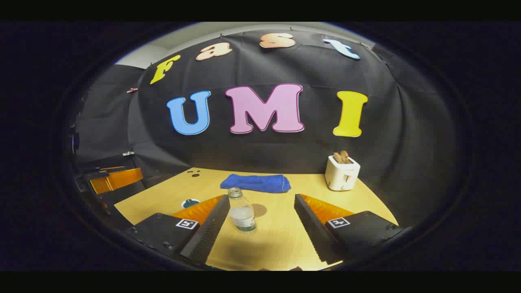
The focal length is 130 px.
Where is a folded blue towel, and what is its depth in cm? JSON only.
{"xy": [255, 183], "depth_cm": 63.2}
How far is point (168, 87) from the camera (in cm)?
58.0
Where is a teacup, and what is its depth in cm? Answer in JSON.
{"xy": [190, 202], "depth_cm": 44.9}
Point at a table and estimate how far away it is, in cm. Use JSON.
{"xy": [285, 240], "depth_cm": 27.9}
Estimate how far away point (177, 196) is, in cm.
48.5
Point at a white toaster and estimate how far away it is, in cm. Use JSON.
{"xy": [342, 173], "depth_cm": 45.9}
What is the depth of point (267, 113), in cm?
61.2
